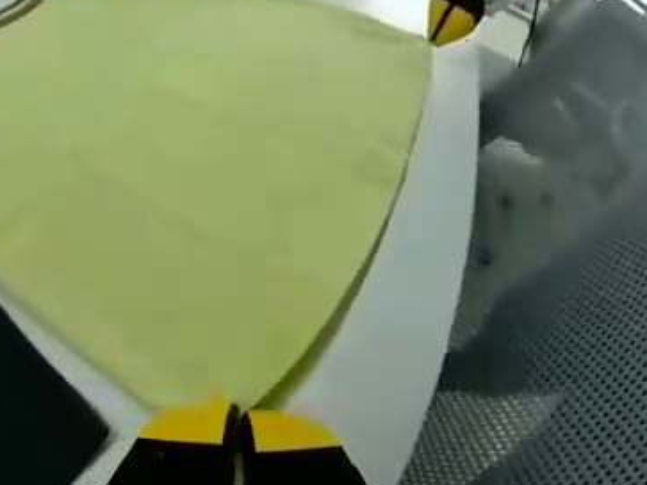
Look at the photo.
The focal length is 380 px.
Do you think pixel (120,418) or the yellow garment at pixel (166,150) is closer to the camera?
Pixel (120,418) is closer.
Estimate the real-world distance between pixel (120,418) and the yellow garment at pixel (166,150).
Around 12.8 centimeters.
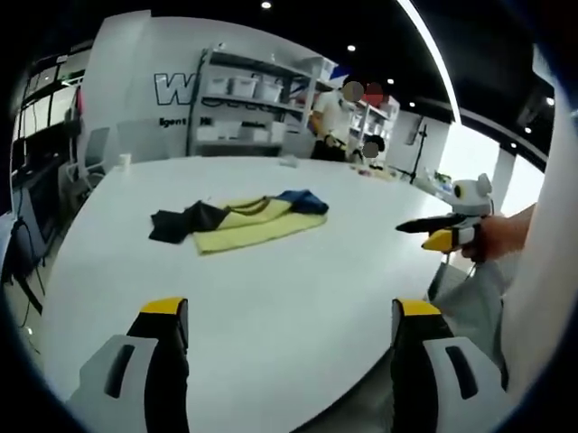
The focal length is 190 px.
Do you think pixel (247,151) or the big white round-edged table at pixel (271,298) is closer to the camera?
The big white round-edged table at pixel (271,298) is closer.
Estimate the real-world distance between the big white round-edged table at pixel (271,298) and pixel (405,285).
Around 30.3 centimeters.
